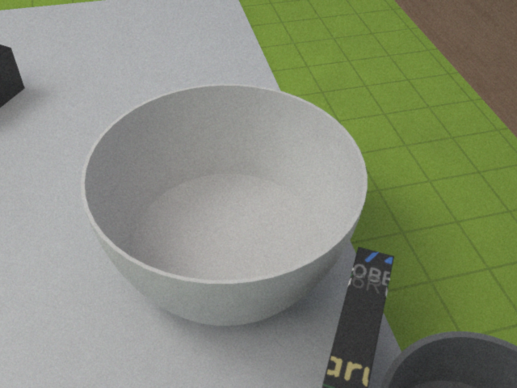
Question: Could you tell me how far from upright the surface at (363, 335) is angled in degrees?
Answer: 90°

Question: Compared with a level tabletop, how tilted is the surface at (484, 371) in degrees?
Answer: 83°

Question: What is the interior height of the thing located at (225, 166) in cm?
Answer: 7.1 centimetres

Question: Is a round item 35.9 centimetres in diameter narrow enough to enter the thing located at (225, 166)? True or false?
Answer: false

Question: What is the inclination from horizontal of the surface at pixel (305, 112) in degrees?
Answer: 87°

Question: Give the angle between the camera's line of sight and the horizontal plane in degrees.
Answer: 46°

